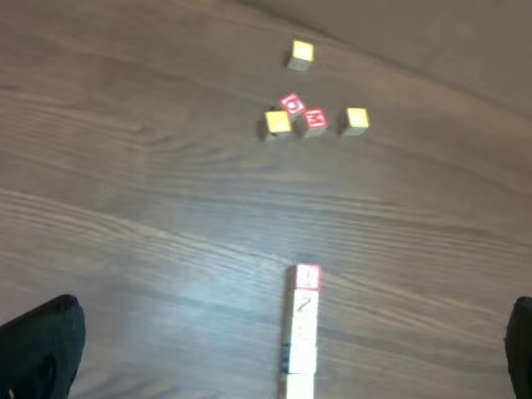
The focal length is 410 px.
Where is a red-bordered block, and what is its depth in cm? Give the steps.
Pixel: (306, 274)
Edge pixels: (291, 275), (321, 277)
Size in pixels = sqrt((321 - 291)**2 + (277 - 275)**2) = 30 px
True size ~ 3.7 cm
Distance = focal length * true size / size in pixels = 410 * 3.7 / 30 = 50.6 cm
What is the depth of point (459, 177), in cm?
65.2
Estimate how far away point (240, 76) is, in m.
0.585
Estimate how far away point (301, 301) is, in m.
0.473
